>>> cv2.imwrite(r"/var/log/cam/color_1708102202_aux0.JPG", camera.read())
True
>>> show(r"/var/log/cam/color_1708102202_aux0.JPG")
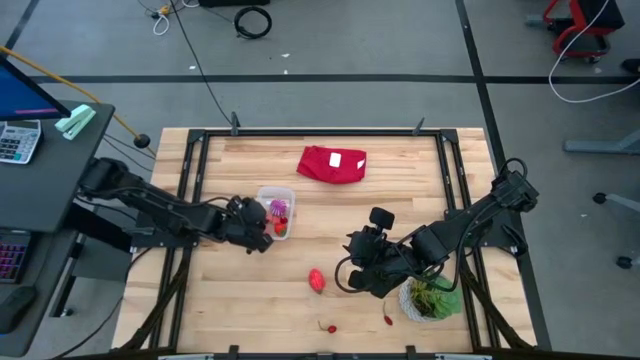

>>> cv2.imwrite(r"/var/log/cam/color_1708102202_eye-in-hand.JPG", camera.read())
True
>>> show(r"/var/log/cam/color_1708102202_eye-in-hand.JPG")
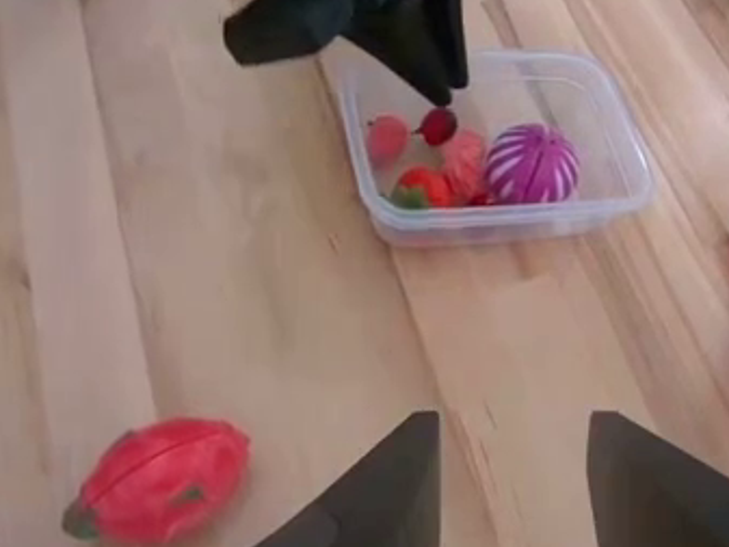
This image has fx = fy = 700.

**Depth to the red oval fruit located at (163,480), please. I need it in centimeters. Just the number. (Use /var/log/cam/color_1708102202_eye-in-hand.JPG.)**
27.9

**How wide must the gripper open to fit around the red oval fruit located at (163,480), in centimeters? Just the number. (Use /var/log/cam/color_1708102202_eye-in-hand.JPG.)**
6.2

